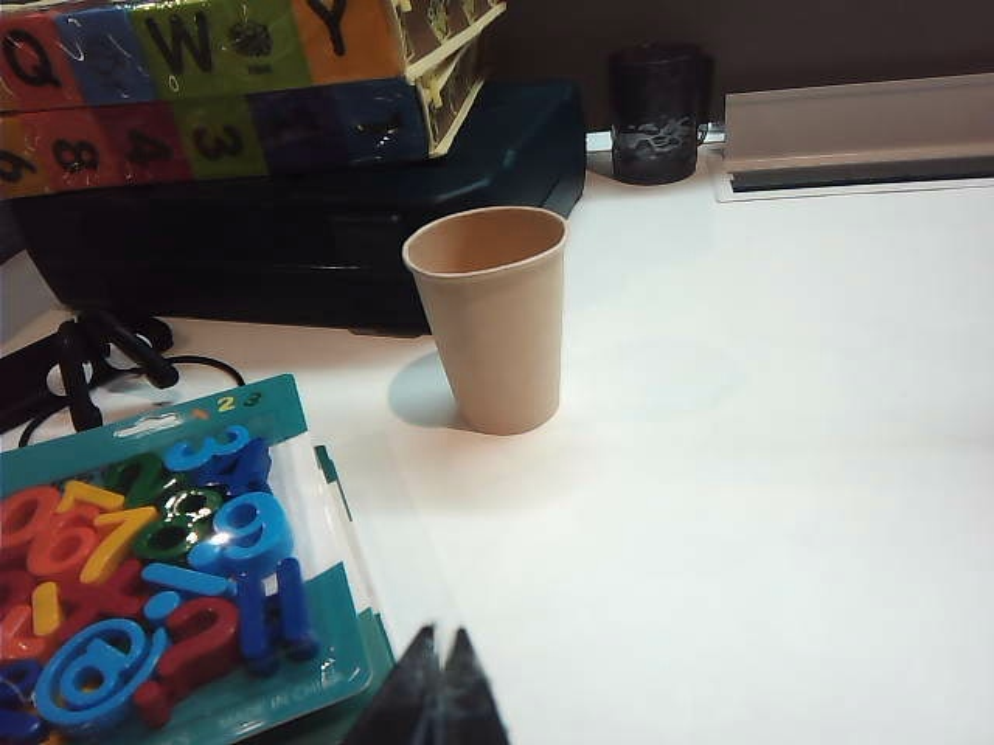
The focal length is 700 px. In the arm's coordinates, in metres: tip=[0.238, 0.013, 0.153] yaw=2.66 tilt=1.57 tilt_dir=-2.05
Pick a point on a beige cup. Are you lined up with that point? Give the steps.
Beige cup: at (516, 318)
Where the gripper would land if it went straight down: below the image
Error right in the image ~ 0.003 m
Error up in the image ~ 0.215 m
Image right, in the arm's axes = (cos(yaw), sin(yaw)) = (cos(2.66), sin(2.66)) = (-0.886, 0.463)
Image up, in the arm's axes = (-sin(yaw), cos(yaw)) = (-0.463, -0.886)
Move = error right * image right + error up * image up = 0.003 * (-0.886, 0.463) + 0.215 * (-0.463, -0.886) = (-0.102, -0.189) m
Goal = tip + move = (0.238, 0.013) + (-0.102, -0.189) = (0.136, -0.176) m
Length of the move = sqrt((-0.102)**2 + (-0.189)**2) = 0.215 m
Lined up (within 0.02 m)? 0.215 >= 0.02, so no
